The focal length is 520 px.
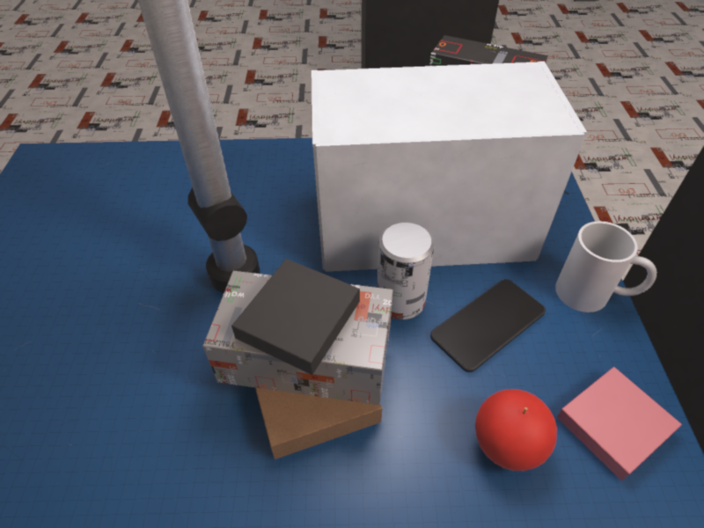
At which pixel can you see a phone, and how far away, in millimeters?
[487, 325], 680 millimeters

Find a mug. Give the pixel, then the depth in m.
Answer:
[597, 274], 0.647 m

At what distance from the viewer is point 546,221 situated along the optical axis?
0.702 m

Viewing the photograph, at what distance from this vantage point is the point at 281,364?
54.4 centimetres

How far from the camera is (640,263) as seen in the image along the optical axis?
0.646 m

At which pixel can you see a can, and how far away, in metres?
(405,267), 0.612 metres

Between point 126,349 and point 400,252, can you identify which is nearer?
point 400,252

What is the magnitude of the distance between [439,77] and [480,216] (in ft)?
0.620

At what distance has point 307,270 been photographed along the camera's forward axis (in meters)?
0.573

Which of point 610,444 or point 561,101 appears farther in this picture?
point 561,101

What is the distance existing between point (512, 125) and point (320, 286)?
0.293 metres

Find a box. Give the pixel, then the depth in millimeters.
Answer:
[618,422], 576 millimeters

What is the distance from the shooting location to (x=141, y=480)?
0.563 metres

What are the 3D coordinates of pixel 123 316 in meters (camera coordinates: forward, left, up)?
(0.705, 0.307, -0.070)

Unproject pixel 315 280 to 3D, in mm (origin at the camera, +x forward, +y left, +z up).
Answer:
(564, 39, -18)

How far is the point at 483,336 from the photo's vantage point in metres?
0.668

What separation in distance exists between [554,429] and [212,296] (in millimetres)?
460

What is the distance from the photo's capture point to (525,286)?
0.732 m

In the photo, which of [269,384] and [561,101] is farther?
[561,101]

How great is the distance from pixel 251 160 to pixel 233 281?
387 mm

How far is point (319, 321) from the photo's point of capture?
528mm
